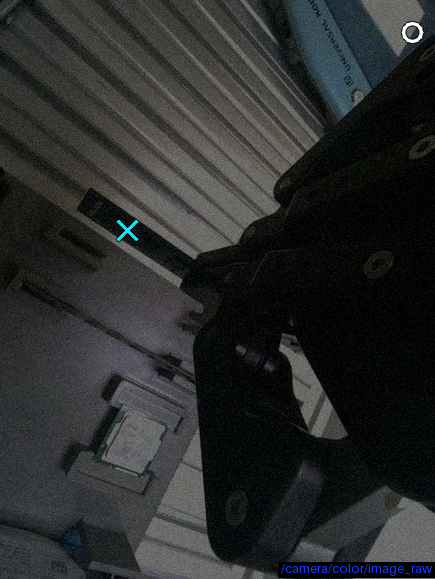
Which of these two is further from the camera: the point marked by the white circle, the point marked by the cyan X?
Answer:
the point marked by the white circle
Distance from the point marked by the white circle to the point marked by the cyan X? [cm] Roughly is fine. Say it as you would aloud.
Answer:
thirty-nine centimetres
